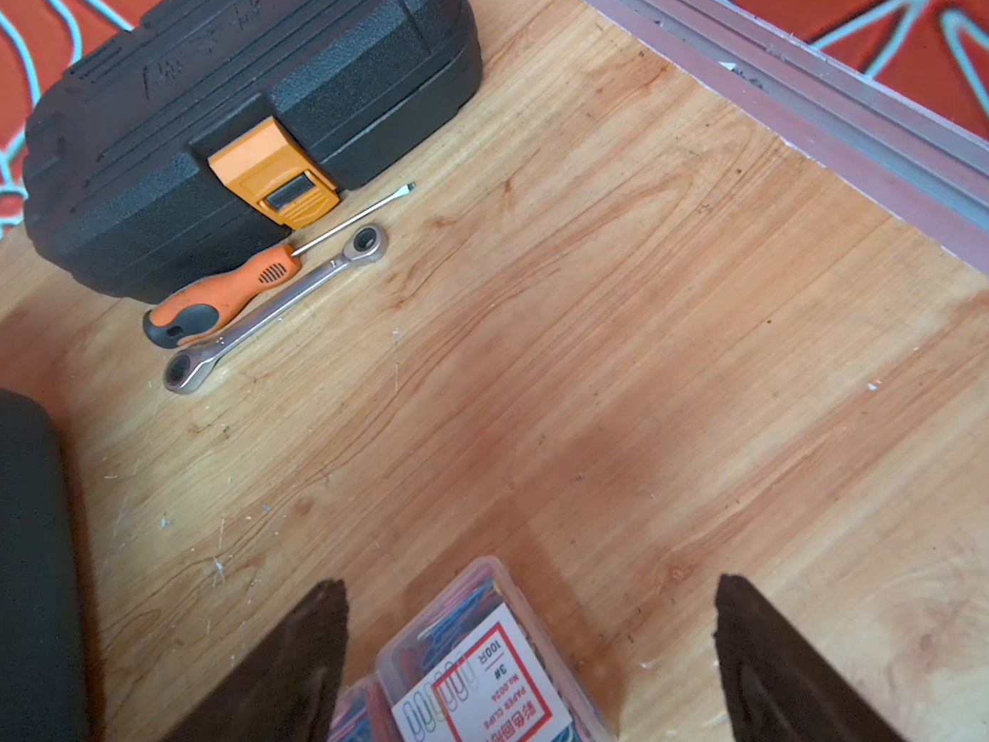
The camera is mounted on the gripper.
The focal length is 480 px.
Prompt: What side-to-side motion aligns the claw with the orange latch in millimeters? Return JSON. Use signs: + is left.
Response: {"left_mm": 130}

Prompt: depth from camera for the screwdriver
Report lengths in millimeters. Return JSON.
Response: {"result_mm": 249}

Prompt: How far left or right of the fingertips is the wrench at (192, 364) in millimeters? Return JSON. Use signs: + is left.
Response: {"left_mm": 181}

